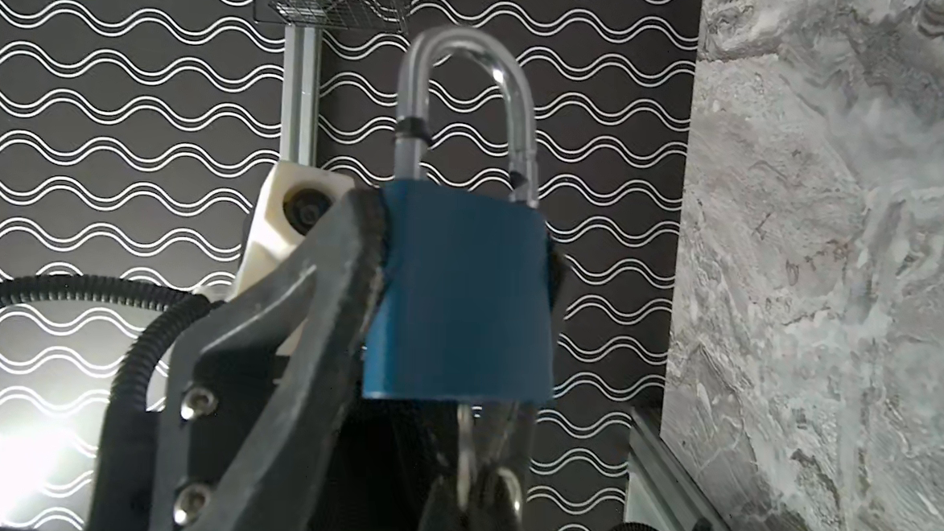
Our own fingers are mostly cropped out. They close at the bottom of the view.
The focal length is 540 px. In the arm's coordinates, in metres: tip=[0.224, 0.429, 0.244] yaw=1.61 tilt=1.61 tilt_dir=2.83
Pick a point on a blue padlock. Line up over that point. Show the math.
Blue padlock: pixel (459, 339)
Where the gripper would land: (462, 508)
Offset right in the picture ~ 0.028 m
Offset up in the picture ~ 0.000 m
Picture right, in the arm's axes = (cos(yaw), sin(yaw)) = (cos(1.61), sin(1.61)) = (-0.039, 0.999)
Picture up, in the arm's axes = (-sin(yaw), cos(yaw)) = (-0.999, -0.039)
Move = offset right * picture right + offset up * picture up = 0.028 * (-0.039, 0.999) + 0.000 * (-0.999, -0.039) = (-0.001, 0.028) m
New position = tip + move = (0.224, 0.429) + (-0.001, 0.028) = (0.223, 0.457) m
Length of the move = sqrt((-0.001)**2 + 0.028**2) = 0.028 m
Lined up to begin with (within 0.02 m)? 0.028 >= 0.02, so no
